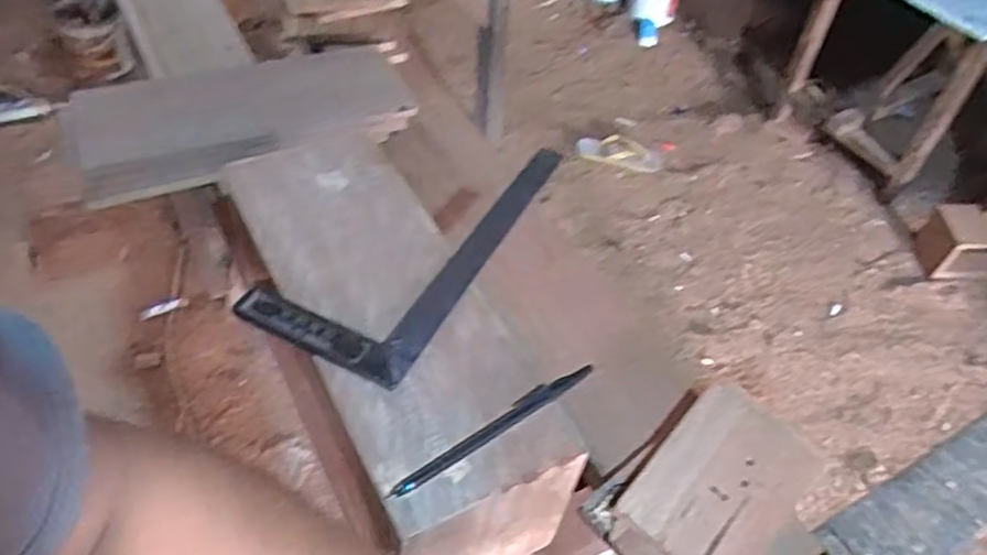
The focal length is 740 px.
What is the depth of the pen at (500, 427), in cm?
46.1
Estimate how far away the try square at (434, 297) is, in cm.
57.4
